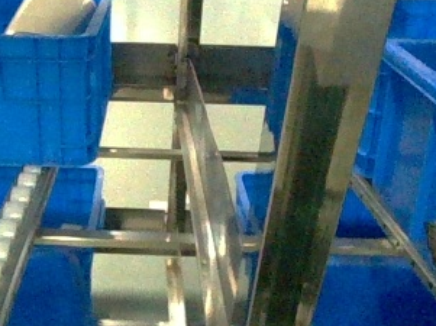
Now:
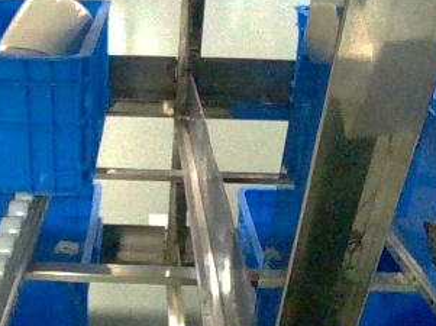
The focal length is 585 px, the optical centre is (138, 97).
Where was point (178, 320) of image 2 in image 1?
[178, 299]
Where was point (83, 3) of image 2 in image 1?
out of view
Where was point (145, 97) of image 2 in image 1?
[146, 83]
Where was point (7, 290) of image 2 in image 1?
[19, 250]
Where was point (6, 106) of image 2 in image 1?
[16, 82]
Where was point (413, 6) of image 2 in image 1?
out of view
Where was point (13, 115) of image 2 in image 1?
[23, 91]
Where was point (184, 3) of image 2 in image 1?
out of view
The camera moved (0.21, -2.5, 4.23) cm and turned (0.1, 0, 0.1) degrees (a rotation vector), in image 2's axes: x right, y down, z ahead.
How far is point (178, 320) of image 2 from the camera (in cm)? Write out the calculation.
Same point in image 1: (178, 299)
Lens distortion: small
Without the rotation = (178, 299) rotated by (-0.1, 0, -0.1) degrees = (178, 300)
Shift in y = 300 − 320 = -20 px
Pixels from centre = 300 − 97 = 203 px
Depth = (focal length × move down − pixels from centre × move ahead) ÷ shift = (585 × (-2.5) − 203 × 4.23) ÷ (-20) = (-1462.5 − 858.69) ÷ (-20) = -2321.19 ÷ (-20) = 116.1 cm
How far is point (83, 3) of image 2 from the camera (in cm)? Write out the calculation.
Same point in image 1: out of view, so can't triangulate
Estimated depth ≈ 96.9 cm
